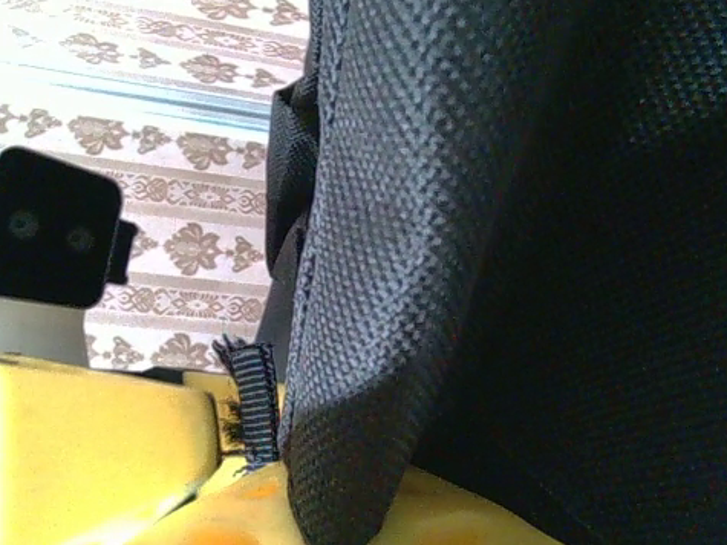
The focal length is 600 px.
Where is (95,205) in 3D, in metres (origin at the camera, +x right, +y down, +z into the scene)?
(-0.083, -0.021, 0.180)

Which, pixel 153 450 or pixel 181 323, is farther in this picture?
pixel 181 323

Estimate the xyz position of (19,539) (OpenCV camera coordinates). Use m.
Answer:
(-0.052, 0.040, 0.087)

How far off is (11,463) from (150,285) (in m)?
0.673

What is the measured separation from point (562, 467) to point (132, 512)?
0.065 m

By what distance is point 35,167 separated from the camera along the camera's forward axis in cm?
16.3

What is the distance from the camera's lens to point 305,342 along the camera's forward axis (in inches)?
2.48

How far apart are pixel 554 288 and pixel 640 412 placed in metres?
0.017

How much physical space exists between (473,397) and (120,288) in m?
0.713

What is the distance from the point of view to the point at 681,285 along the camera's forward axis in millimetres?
68

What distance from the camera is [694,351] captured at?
0.069 meters

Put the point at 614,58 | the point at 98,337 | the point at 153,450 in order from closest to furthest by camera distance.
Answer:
the point at 614,58, the point at 153,450, the point at 98,337

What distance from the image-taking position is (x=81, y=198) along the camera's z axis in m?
0.176

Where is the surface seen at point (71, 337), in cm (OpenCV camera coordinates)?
(-9.0, 2.0, 17.8)

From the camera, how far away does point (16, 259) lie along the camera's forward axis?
161mm

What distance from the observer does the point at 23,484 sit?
0.089 m

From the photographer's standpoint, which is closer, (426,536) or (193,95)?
(426,536)

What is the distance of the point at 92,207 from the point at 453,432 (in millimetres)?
146

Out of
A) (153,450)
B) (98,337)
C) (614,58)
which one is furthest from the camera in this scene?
(98,337)

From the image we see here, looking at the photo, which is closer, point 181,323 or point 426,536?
point 426,536

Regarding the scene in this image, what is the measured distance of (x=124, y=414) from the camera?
97 millimetres

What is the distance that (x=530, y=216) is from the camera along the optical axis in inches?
2.65

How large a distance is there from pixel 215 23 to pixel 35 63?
25.8 cm
